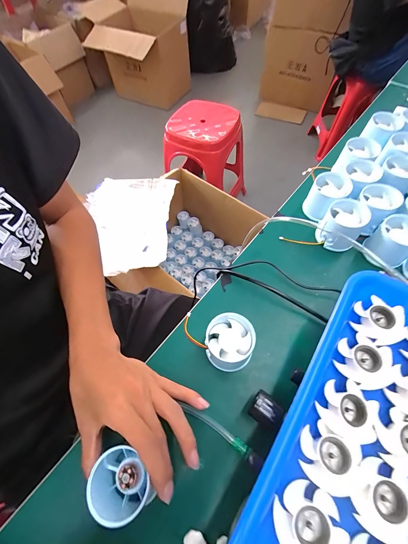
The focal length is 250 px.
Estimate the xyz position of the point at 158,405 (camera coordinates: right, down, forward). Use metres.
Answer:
(-0.044, 0.128, 0.238)

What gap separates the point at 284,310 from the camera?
0.32 m

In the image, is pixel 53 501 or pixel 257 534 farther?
pixel 53 501

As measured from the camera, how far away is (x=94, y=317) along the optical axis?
30.6 cm

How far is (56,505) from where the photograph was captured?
0.770 feet

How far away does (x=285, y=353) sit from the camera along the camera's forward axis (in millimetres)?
295

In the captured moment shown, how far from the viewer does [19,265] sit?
23.9 cm

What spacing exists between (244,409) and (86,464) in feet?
0.53

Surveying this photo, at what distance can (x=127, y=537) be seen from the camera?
21.9 centimetres

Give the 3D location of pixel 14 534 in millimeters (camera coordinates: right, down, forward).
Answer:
(-171, 237, 223)

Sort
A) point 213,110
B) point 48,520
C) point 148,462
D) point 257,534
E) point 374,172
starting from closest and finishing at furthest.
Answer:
point 257,534
point 148,462
point 48,520
point 374,172
point 213,110

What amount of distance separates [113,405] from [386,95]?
83.6cm

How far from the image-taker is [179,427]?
230 millimetres

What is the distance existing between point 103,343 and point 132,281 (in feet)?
1.56

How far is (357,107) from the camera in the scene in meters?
1.15

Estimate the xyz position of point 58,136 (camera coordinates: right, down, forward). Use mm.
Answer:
(-171, -160, 291)

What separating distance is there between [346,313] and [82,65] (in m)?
2.68

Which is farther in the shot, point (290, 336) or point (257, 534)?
point (290, 336)

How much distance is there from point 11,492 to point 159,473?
29.9cm

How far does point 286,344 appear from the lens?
11.86 inches

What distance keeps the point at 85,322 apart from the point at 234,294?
0.624 ft

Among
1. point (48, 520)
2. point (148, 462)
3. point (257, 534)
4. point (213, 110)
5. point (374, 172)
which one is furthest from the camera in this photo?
point (213, 110)

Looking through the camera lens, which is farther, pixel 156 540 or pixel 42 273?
pixel 42 273
